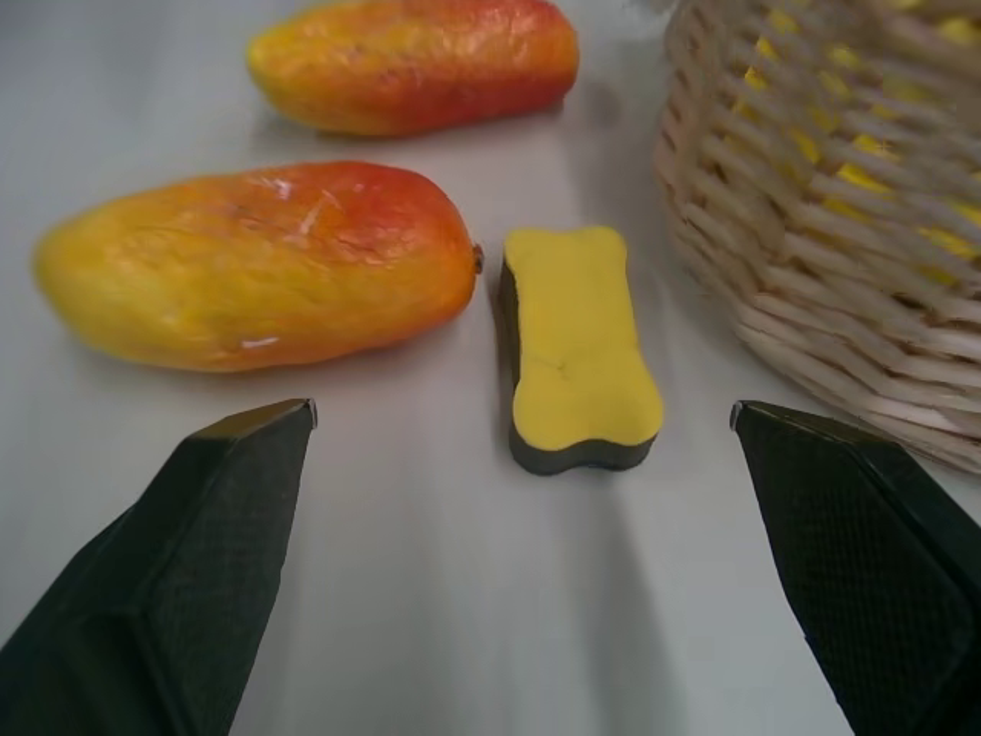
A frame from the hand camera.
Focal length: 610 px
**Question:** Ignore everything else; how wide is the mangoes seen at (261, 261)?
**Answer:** approx. 5.0 cm

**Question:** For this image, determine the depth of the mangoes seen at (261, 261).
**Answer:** approx. 14.5 cm

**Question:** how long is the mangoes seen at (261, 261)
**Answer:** approx. 10.6 cm

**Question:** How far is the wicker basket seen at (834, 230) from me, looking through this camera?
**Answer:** approx. 13.8 cm

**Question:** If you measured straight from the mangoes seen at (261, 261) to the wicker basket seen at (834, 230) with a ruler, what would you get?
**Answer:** approx. 13.4 cm

